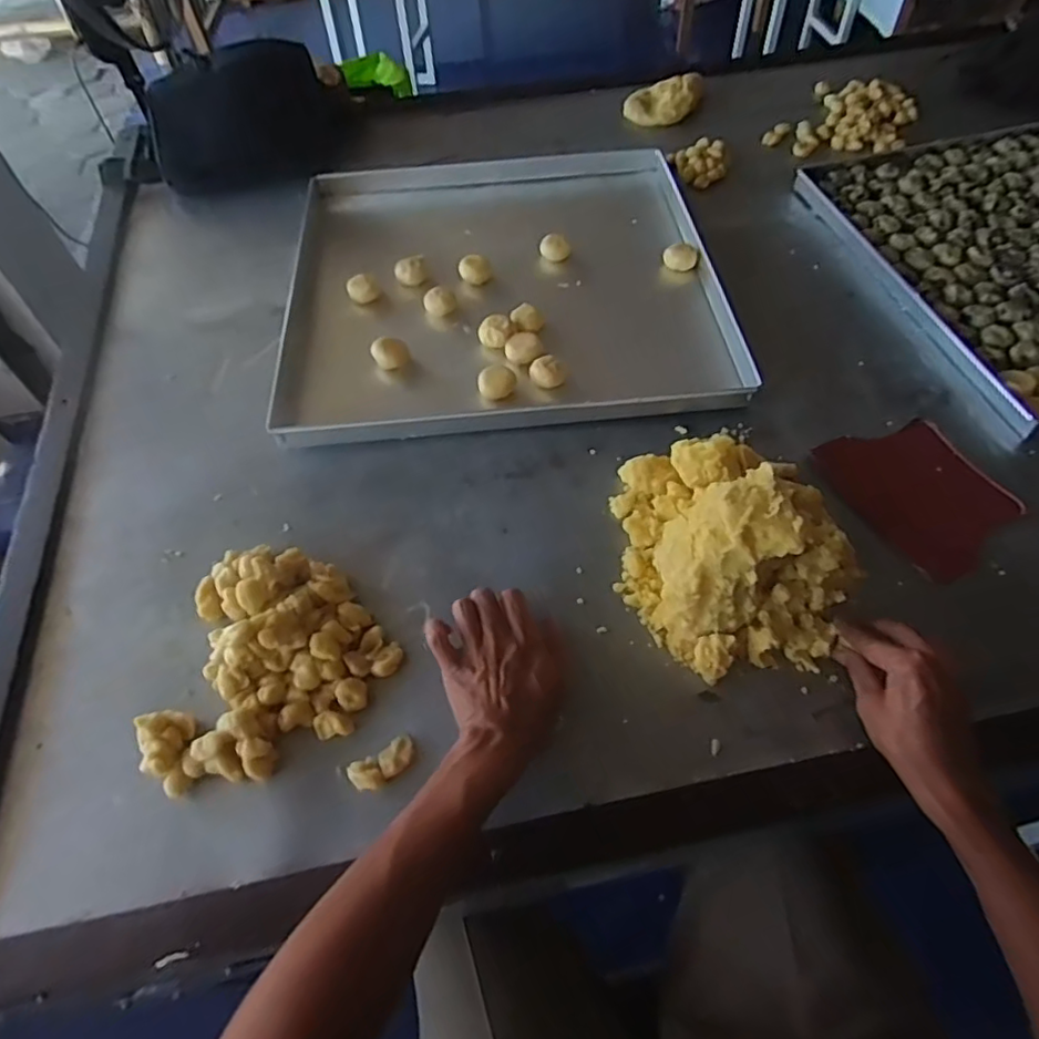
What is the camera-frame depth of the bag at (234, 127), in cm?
95.4
